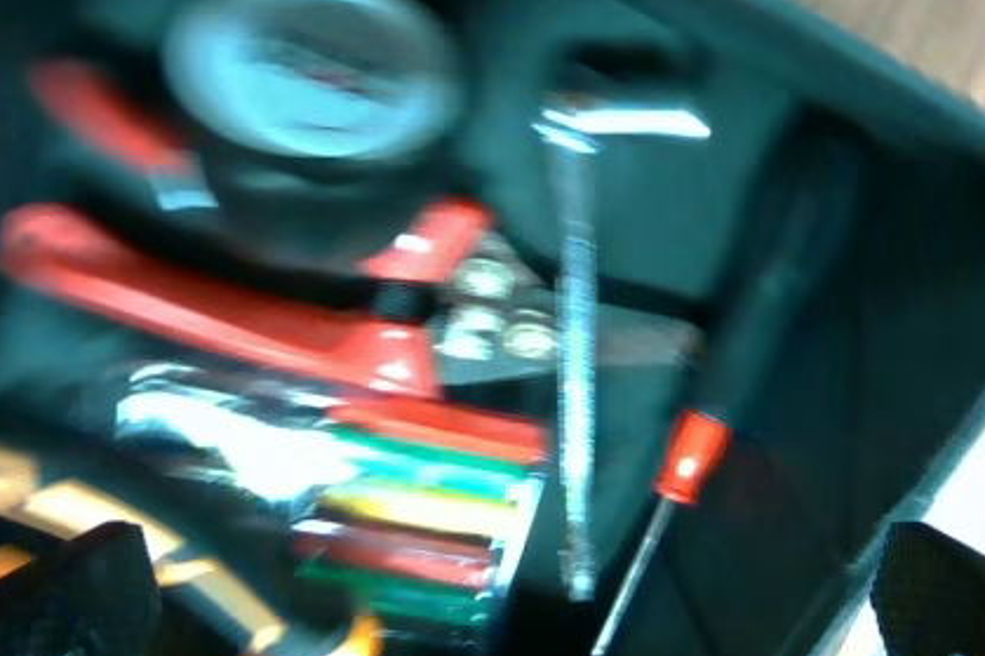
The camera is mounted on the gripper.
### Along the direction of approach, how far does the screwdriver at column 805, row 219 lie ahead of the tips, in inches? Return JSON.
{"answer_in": 3.9}

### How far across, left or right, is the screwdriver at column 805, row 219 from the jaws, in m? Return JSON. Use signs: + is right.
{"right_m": 0.068}

